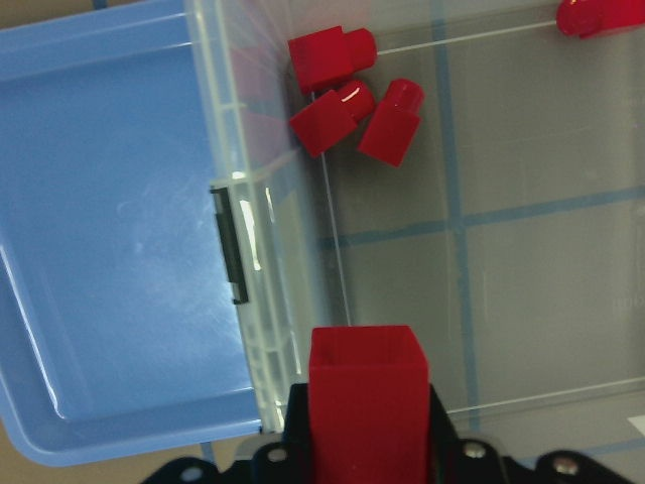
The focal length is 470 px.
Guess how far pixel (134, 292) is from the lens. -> 382 millimeters.
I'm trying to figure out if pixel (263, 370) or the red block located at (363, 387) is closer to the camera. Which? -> The red block located at (363, 387).
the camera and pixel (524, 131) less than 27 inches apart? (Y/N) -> Y.
